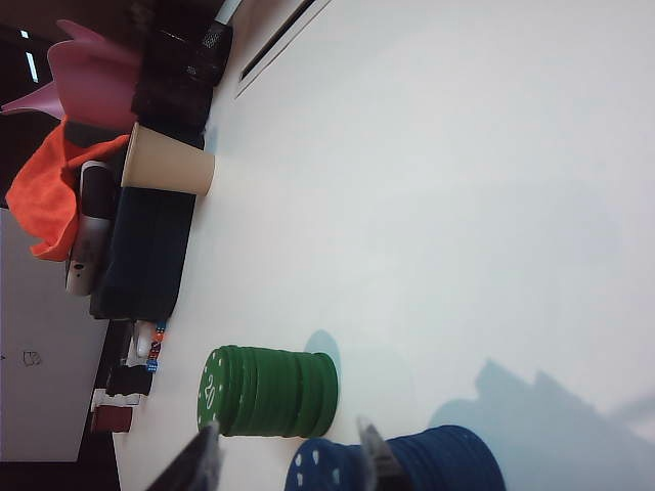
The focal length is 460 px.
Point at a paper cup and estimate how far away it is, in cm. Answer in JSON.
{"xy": [169, 165], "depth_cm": 52.5}
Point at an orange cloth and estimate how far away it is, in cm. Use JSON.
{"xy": [51, 205], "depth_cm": 60.4}
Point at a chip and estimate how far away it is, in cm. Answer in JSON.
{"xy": [318, 472], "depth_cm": 11.9}
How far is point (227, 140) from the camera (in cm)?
51.8
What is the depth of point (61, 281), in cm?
209.9
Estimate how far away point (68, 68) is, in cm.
64.5
